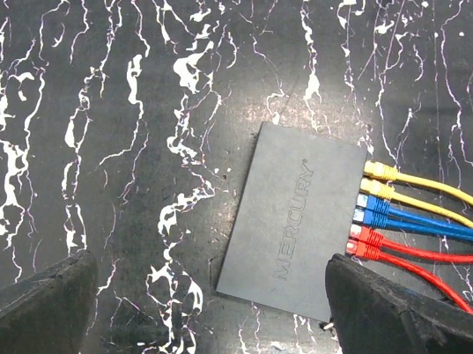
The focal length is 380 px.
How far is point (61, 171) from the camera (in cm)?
36.1
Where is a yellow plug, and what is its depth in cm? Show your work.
Position in the image: (378, 171)
Endpoints: (365, 167), (396, 175)
Span in the image = sqrt((396 - 365)^2 + (175 - 167)^2) = 32 px
True span ≈ 3.1 cm
Depth = focal length * true span / span in the image = 380 * 3.1 / 32 = 36.8 cm
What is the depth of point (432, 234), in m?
0.356
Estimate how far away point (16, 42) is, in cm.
38.1
